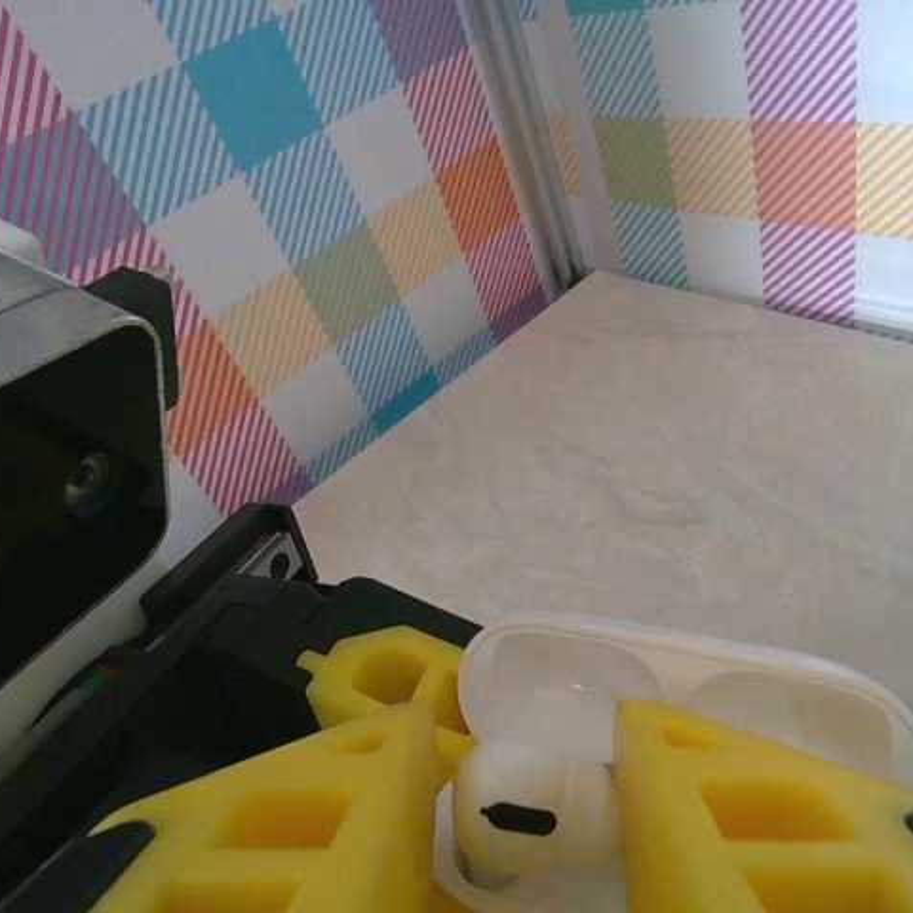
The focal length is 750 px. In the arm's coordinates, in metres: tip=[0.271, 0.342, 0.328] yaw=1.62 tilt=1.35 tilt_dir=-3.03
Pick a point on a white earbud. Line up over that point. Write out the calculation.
White earbud: pixel (524, 807)
Where the gripper would land: (522, 741)
Gap right in the picture ≈ 0.001 m
Gap up in the picture ≈ -0.009 m
Picture right, in the arm's axes = (cos(yaw), sin(yaw)) = (cos(1.62), sin(1.62)) = (-0.049, 0.999)
Picture up, in the arm's axes = (-sin(yaw), cos(yaw)) = (-0.999, -0.049)
Move = gap right · picture right + gap up · picture up = 0.001 · (-0.049, 0.999) + (-0.009) · (-0.999, -0.049) = (0.009, 0.001) m
Target = tip + move = (0.271, 0.342) + (0.009, 0.001) = (0.280, 0.343) m
Distance to move = √(0.009² + 0.001²) = 0.009 m
Lined up before the move (within 0.02 m)? 0.009 < 0.02, so yes
